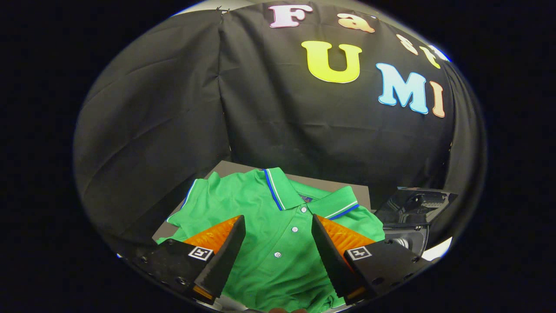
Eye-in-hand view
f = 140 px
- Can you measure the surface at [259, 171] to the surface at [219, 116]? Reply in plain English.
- 61.0 cm or so.
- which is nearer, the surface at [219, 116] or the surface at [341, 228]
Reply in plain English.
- The surface at [341, 228], it seems.
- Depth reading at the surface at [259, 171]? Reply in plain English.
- 27.3 cm from the camera.
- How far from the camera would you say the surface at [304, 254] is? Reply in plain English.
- About 14.3 cm.
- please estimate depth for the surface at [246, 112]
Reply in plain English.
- Estimated at 71.8 cm.
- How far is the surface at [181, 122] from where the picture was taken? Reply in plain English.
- 51.6 cm.
